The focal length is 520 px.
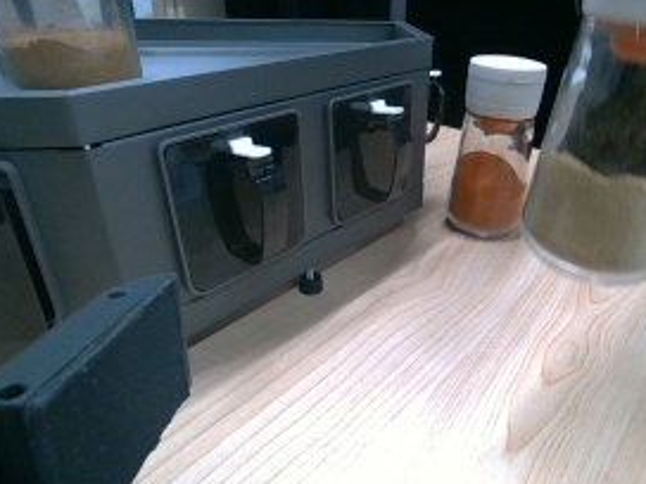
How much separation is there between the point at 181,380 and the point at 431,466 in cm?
16.5

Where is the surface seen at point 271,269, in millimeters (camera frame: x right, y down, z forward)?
(-31, 17, 324)

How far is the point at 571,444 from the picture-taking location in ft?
0.757

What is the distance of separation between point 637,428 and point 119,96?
28.4cm

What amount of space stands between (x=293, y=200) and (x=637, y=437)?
220 mm

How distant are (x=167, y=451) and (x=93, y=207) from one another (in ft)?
0.364

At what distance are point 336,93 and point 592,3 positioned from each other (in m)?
0.155

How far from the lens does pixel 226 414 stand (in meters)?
0.253

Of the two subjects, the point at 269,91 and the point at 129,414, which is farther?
the point at 269,91

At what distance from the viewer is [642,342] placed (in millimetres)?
299

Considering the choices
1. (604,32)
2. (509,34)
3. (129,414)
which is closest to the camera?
(129,414)

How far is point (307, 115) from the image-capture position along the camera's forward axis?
29.6cm

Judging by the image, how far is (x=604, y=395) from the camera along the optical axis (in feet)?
0.852

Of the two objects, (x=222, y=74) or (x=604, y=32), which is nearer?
(x=604, y=32)

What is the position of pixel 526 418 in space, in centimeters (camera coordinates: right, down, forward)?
(10.2, 8.9, 24.6)

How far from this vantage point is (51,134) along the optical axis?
0.213 m

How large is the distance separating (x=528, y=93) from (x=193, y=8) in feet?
5.097

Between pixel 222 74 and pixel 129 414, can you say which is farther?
pixel 222 74

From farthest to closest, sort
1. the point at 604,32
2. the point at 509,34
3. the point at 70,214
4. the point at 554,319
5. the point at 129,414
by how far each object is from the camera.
the point at 509,34, the point at 554,319, the point at 70,214, the point at 604,32, the point at 129,414

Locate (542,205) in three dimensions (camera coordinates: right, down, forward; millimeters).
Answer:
(95, -16, 216)

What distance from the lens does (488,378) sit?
10.70 inches

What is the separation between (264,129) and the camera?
276mm

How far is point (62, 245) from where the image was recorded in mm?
236
